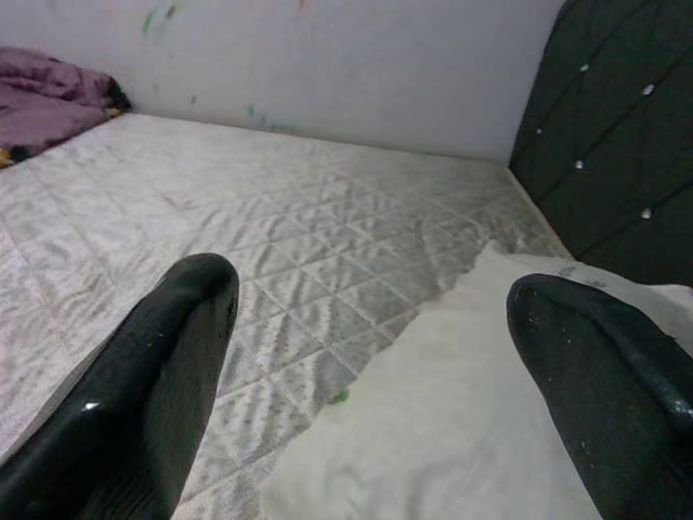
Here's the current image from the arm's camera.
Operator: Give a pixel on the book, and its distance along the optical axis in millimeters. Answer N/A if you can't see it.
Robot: N/A
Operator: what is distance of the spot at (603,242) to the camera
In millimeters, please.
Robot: 858
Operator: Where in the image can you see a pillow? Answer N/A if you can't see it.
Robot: (456,433)
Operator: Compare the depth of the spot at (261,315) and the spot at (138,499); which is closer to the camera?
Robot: spot at (138,499)
